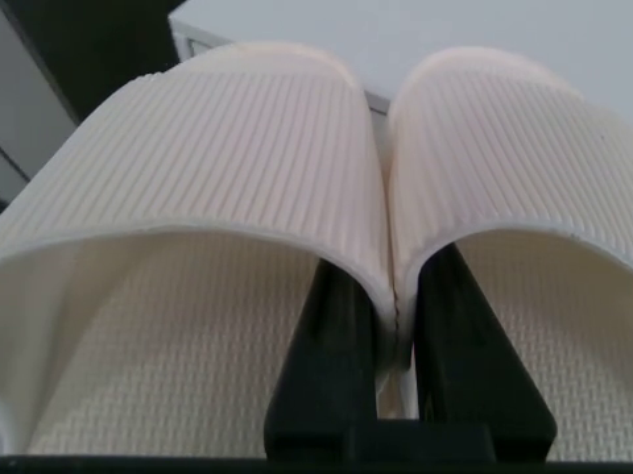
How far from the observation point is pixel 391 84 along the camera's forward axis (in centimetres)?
33.5

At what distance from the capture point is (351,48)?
36.5 cm

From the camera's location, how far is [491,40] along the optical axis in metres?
0.371

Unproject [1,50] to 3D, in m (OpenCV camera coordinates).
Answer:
(-0.304, -0.182, 0.443)

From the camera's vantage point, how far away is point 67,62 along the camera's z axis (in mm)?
510

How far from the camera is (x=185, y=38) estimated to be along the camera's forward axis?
385 mm

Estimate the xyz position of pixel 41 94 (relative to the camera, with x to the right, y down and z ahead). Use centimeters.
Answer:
(-29.7, -15.6, 49.2)

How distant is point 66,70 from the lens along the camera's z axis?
511 millimetres

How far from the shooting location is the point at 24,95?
1.583 ft

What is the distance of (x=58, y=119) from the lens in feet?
1.710

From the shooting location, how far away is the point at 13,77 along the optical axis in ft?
1.523
